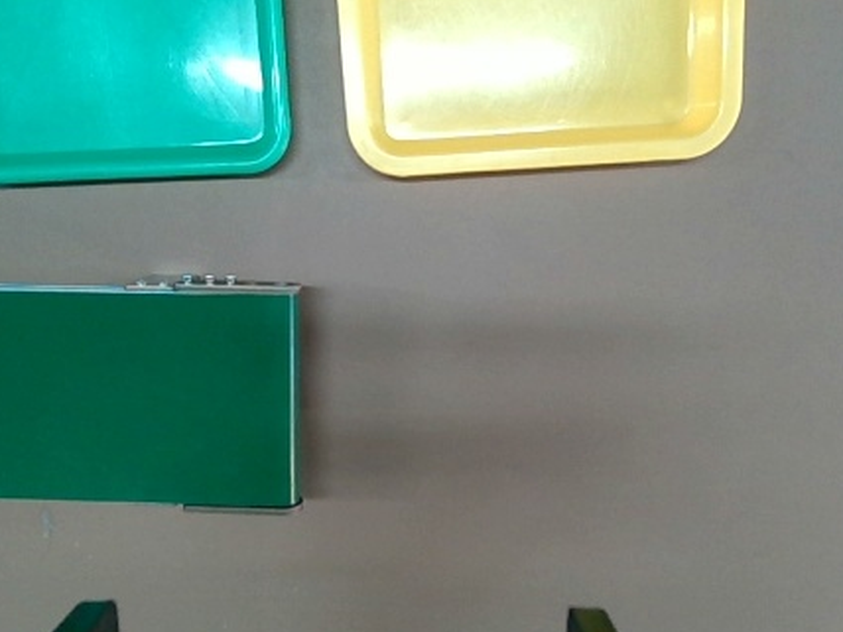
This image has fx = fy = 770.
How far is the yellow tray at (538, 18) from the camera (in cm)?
51.0
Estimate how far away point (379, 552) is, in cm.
61.0
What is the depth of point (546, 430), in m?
0.59
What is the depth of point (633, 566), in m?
0.61
